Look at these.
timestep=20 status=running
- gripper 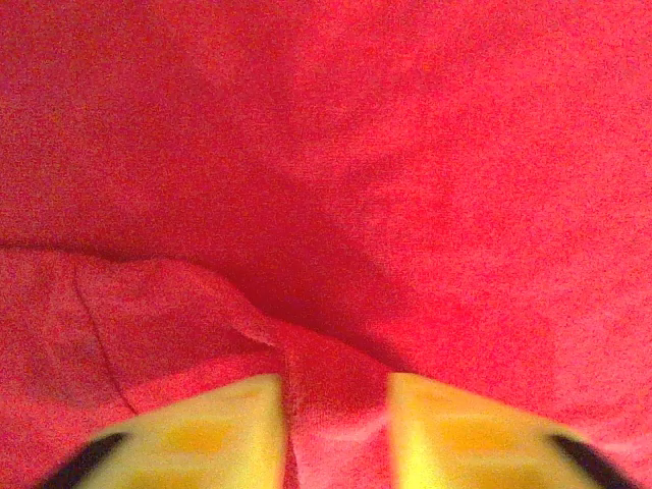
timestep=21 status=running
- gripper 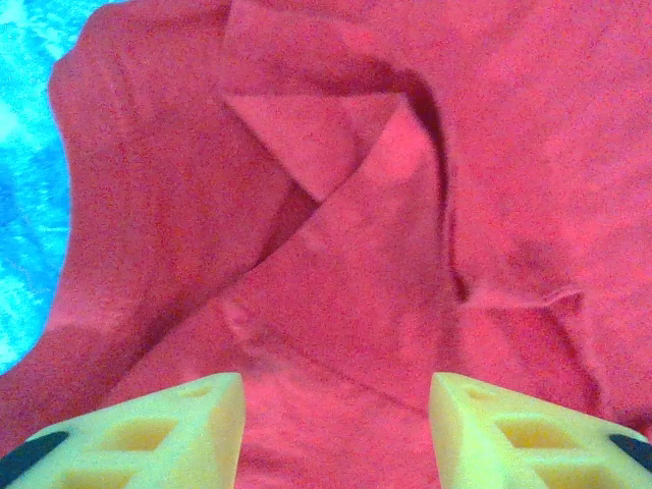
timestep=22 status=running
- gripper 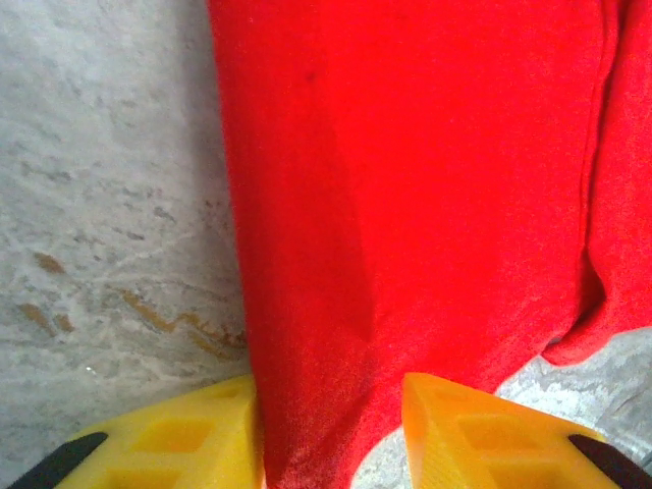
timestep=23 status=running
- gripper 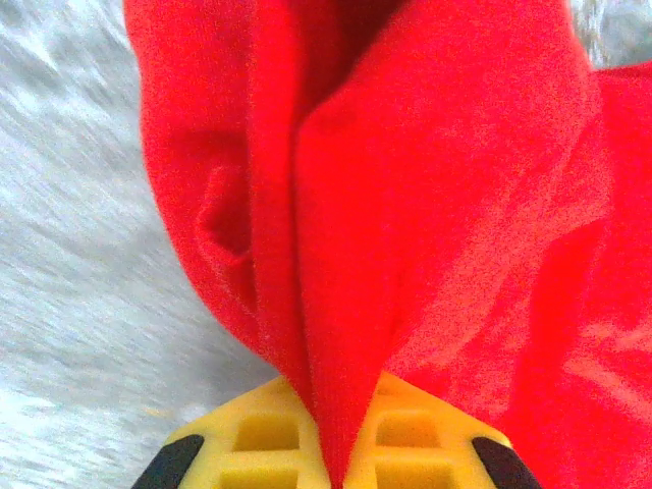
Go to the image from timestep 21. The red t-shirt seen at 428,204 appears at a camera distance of 17.6 cm.
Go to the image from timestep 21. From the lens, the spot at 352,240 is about 17.1 cm away.
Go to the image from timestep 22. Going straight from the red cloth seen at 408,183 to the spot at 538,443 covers 5.9 cm.
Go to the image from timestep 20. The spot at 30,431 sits 9.9 cm from the camera.
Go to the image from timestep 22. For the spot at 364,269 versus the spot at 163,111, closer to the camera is the spot at 163,111.
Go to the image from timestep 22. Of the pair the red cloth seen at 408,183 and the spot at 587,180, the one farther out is the spot at 587,180.
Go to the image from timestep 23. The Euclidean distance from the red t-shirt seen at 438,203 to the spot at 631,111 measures 9.8 cm.
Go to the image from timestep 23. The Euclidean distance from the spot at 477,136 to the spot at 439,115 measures 1.7 cm.
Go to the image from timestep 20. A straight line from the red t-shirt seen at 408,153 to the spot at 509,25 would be 3.6 cm long.
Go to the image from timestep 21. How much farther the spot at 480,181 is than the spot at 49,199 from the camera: 2.8 cm.
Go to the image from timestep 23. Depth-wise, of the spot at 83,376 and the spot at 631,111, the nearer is the spot at 83,376.
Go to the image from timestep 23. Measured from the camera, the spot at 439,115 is 15.2 cm away.
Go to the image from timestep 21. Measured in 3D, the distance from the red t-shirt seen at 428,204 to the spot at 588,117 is 9.2 cm.
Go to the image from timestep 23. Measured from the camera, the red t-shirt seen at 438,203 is 14.9 cm away.
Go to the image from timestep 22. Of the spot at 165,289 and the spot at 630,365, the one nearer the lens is the spot at 165,289.
